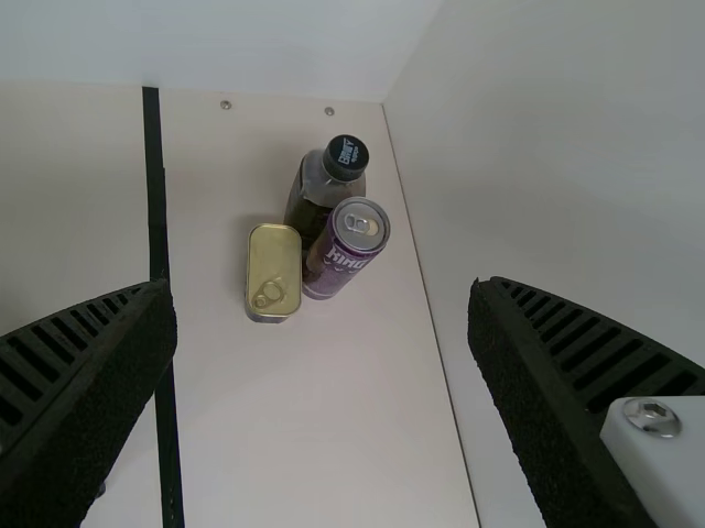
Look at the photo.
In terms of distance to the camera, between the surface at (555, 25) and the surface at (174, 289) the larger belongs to the surface at (174, 289).
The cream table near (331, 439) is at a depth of 455 millimetres.
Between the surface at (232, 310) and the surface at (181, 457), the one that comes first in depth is the surface at (181, 457).
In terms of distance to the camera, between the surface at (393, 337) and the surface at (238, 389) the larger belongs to the surface at (393, 337).
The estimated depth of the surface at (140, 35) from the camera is 463 millimetres.
